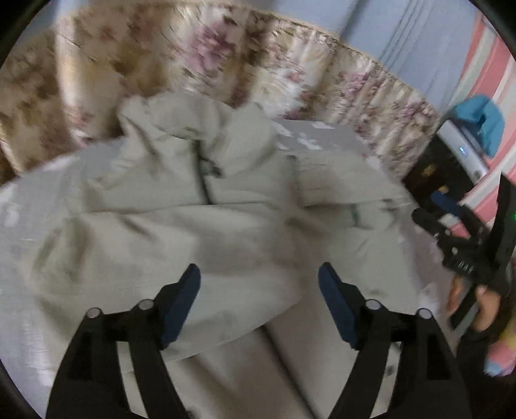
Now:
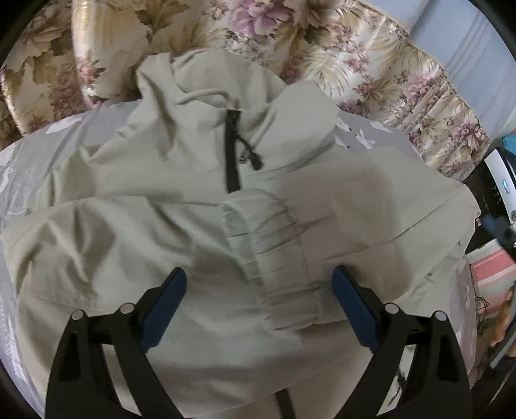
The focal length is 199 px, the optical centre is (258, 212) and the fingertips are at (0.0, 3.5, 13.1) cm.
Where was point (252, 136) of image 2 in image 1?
[212, 155]
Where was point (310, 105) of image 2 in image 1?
[251, 127]
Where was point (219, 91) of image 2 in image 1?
[185, 127]
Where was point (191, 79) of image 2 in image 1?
[163, 119]
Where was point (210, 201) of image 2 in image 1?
[190, 203]
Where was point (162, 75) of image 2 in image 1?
[140, 118]
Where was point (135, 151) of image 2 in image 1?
[133, 177]
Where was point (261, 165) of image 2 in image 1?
[222, 174]
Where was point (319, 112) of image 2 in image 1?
[259, 130]
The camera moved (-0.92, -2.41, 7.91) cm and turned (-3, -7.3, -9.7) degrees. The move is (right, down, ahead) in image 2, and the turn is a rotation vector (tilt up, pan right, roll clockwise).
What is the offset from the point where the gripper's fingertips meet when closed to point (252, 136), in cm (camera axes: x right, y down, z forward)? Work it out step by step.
In image 1: (212, 155)
Lens distortion: small
With the camera's turn undone = (212, 155) rotated by (3, 7.3, 9.7) degrees = (248, 140)
Shift in x = 248 - 252 = -4 px, too small to triangulate
Depth ~ 17.9 cm
Right of the camera ~ -0.6 cm
Down from the camera ~ -7.2 cm
From the fingertips = (right, down, depth) - fingertips = (-0.6, -7.2, 17.9) - (0.0, 3.5, 13.1) = (-0.6, -10.7, 4.8) cm
If I closed now, would that point be between the fingertips? no
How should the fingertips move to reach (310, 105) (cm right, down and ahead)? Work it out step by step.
In image 1: (251, 127)
Lens distortion: too large to triangulate
Depth ~ 19.1 cm
Right of the camera ~ 5.7 cm
Down from the camera ~ -11.7 cm
From the fingertips = (right, down, depth) - fingertips = (5.7, -11.7, 19.1) - (0.0, 3.5, 13.1) = (5.7, -15.2, 6.0) cm
If I closed now, would that point be between the fingertips? no
